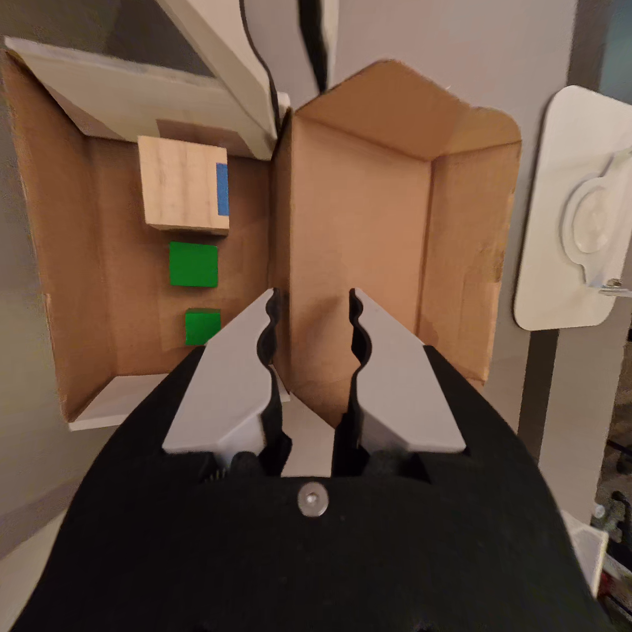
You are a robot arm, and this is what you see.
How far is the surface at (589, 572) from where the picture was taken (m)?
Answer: It's roughly 0.214 m from the lens.
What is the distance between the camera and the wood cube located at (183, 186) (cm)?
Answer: 12.9 cm, roughly.
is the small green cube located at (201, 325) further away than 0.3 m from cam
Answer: No
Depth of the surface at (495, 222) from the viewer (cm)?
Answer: Its depth is about 16.5 cm.
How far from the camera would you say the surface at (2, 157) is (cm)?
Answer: Looks like 13.6 cm.
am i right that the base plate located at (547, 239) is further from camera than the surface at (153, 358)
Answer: Yes
